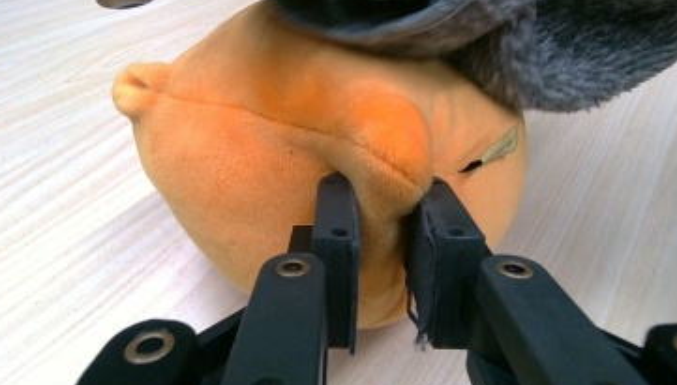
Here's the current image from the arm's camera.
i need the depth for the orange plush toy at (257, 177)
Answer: 4.2in
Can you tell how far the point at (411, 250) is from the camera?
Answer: 3.7in
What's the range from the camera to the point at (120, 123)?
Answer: 9.5in
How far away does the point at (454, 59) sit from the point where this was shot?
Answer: 5.2in
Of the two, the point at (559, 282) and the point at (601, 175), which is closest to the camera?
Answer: the point at (559, 282)
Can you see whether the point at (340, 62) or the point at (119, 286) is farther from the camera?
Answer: the point at (119, 286)
